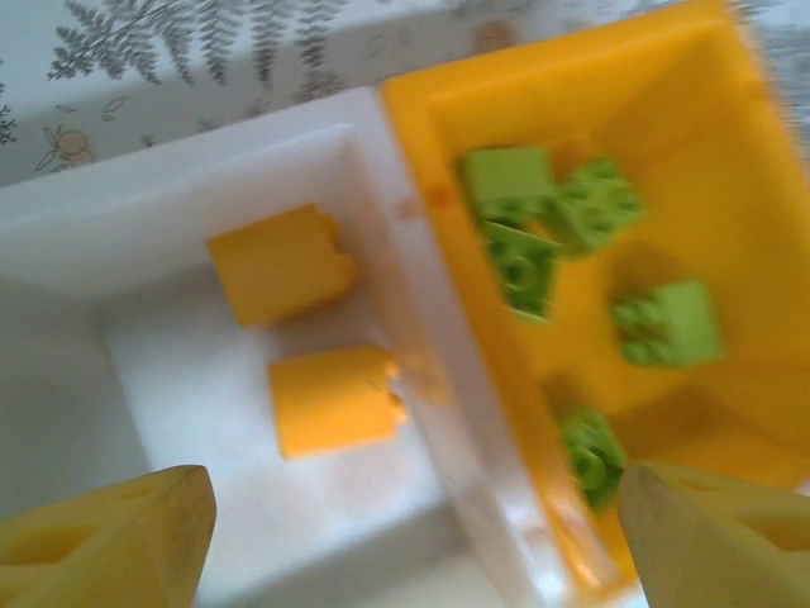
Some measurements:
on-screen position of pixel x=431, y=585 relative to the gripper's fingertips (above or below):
below
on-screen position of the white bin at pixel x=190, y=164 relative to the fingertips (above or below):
above
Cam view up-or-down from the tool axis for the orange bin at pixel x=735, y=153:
up
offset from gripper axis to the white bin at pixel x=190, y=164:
left 2 inches / up 2 inches
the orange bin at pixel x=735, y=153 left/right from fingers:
right 4 inches
